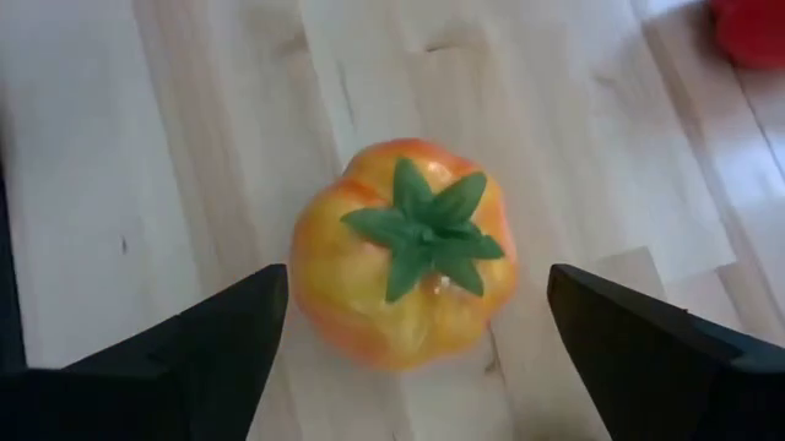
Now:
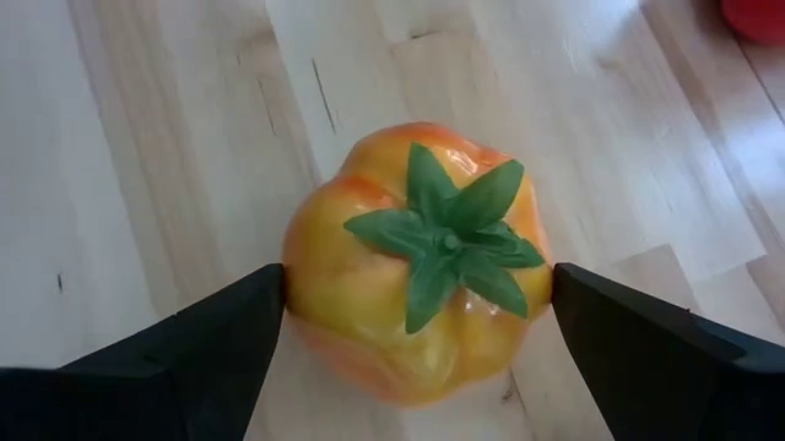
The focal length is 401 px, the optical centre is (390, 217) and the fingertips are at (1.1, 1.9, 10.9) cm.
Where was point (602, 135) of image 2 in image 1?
[593, 146]
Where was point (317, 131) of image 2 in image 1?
[339, 127]
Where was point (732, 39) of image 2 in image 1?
[728, 63]
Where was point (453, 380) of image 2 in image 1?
[425, 348]
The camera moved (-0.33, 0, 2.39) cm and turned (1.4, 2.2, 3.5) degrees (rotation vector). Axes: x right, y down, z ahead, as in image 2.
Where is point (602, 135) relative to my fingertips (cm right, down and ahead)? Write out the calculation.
Match in image 1: (593, 146)
Lens distortion: small
Without the rotation = (593, 146) rotated by (-1.4, -2.2, -3.5) degrees = (569, 146)
Disparity in x = 569 − 602 = -33 px
Pixels from centre = 569 − 390 = 179 px
Depth = (focal length × move right − pixels from centre × move ahead) ÷ disparity = (401 × (-0.33) − 179 × 2.39) ÷ (-33) = (-132.33 − 427.81) ÷ (-33) = -560.14 ÷ (-33) = 17.0 cm
Right of the camera = (x − centre x) × depth ÷ focal length = (602 − 390) × 17.0 ÷ 401 = 9.0 cm
Down from the camera = (y − centre y) × depth ÷ focal length = (135 − 217) × 17.0 ÷ 401 = -3.5 cm
Offset = (right, down, depth) − fingertips = (9.0, -3.5, 17.0) − (1.1, 1.9, 10.9) = (7.9, -5.4, 6.1) cm
If I closed now, would that point be between the fingertips? no
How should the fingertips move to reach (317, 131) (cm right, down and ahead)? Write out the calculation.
Match in image 1: (339, 127)
Lens distortion: small
Without the rotation = (339, 127) rotated by (-1.4, -2.2, -3.5) degrees = (318, 140)
Disparity in y = 140 − 131 = 9 px, too small to triangulate
Depth ≈ 15.9 cm
Right of the camera = (x − centre x) × depth ÷ focal length = (317 − 390) × 15.9 ÷ 401 = -2.9 cm
Down from the camera = (y − centre y) × depth ÷ focal length = (131 − 217) × 15.9 ÷ 401 = -3.4 cm
Offset = (right, down, depth) − fingertips = (-2.9, -3.4, 15.9) − (1.1, 1.9, 10.9) = (-4.0, -5.3, 5.0) cm
If I closed now, would that point be between the fingertips? no
